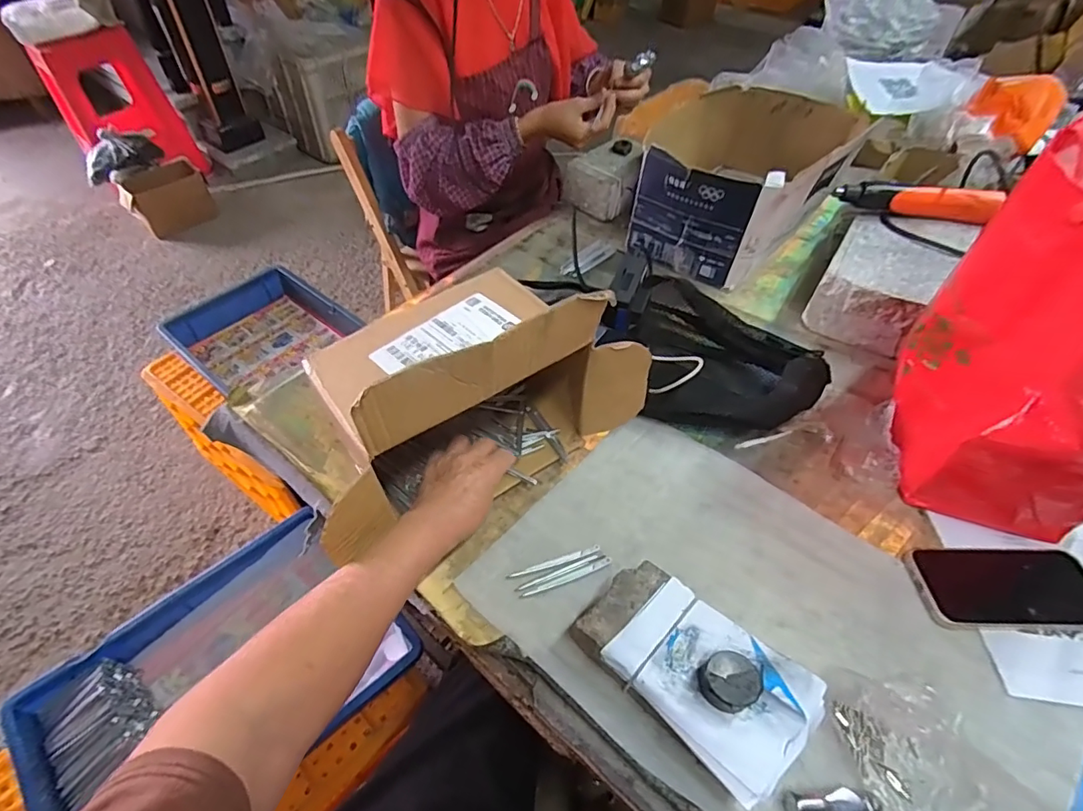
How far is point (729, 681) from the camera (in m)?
0.374
